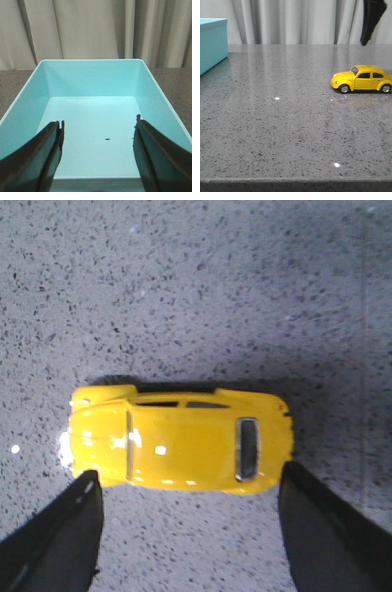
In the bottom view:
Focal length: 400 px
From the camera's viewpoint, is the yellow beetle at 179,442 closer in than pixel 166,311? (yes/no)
yes

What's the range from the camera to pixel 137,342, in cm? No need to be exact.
20 cm

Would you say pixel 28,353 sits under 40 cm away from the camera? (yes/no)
yes

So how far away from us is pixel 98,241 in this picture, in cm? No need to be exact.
20 cm

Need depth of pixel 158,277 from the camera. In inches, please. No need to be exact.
8 in

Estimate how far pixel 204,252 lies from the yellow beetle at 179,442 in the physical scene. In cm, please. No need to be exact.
9 cm

